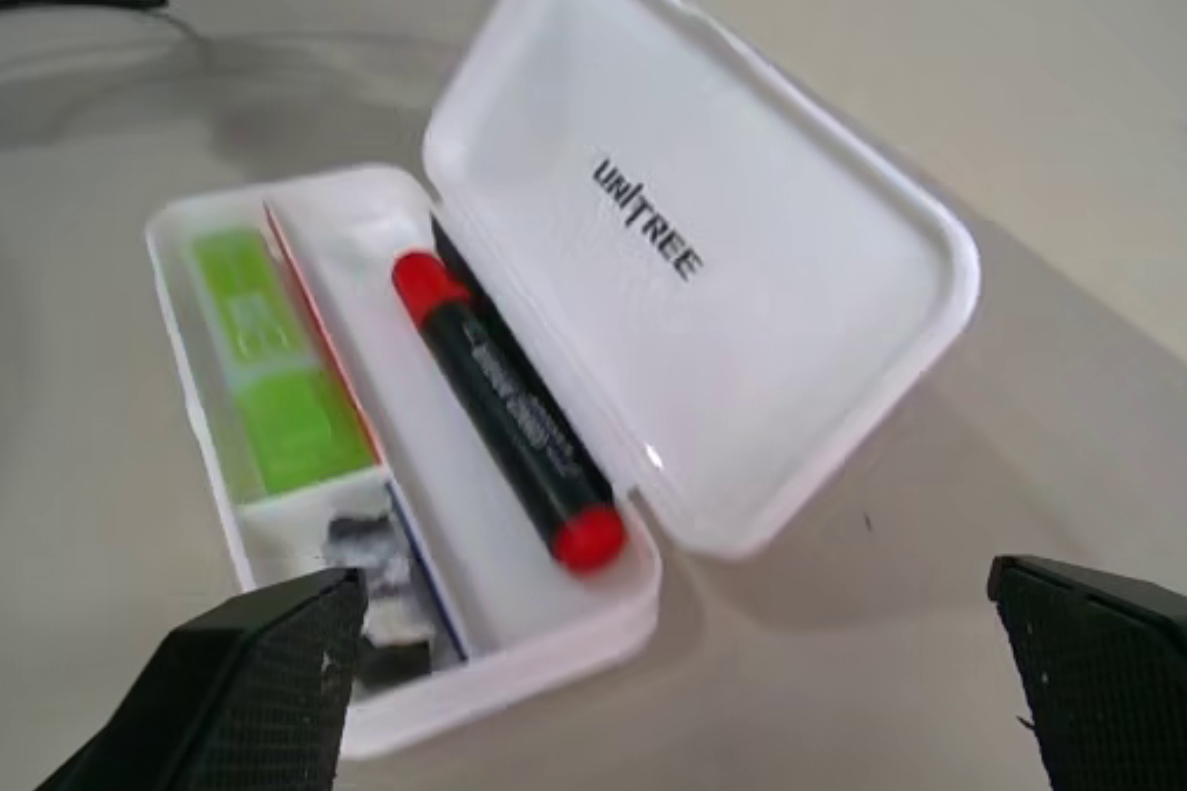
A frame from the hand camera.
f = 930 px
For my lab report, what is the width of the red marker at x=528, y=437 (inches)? approx. 0.7 in
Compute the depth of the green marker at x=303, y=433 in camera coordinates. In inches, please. approx. 9.6 in
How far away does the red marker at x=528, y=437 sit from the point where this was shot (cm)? approx. 23.6 cm
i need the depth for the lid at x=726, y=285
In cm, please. approx. 22.5 cm
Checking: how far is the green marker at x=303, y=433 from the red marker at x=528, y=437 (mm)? approx. 60 mm
